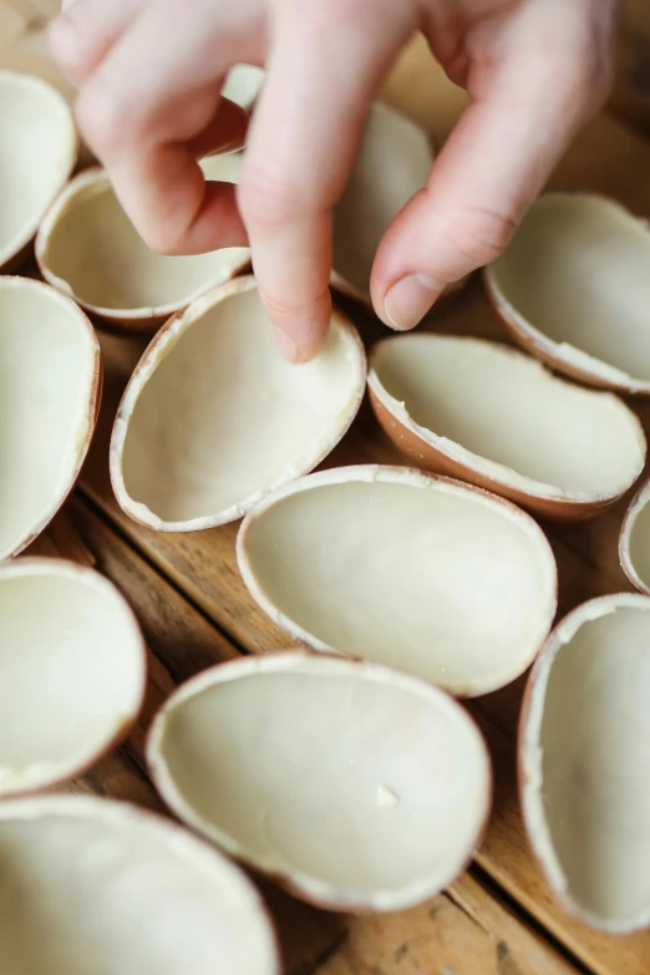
Input: depth from camera for the bowl-shaped shell at column 326, row 776
[1] 36.7 centimeters [2] 22.6 centimeters
Output: [2] 22.6 centimeters
Input: Relative to the camera, is the surface at column 278, row 91 farther off than the surface at column 299, row 472?
[1] Yes [2] No
Output: [2] No
Input: Tell me the distance from the viewpoint to the surface at column 582, row 169.
[1] 27.5 centimeters [2] 51.0 centimeters
Output: [1] 27.5 centimeters
